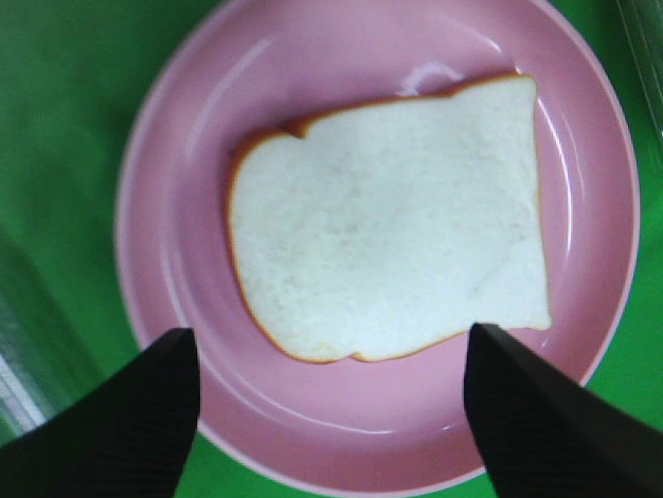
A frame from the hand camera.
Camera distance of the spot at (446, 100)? About 19.8 centimetres.
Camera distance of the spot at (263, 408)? About 21.6 centimetres.
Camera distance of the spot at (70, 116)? About 18.8 centimetres.
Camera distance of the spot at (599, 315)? About 23.6 centimetres.
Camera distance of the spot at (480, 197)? About 20.8 centimetres.
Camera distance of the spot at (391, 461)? About 23.0 centimetres.
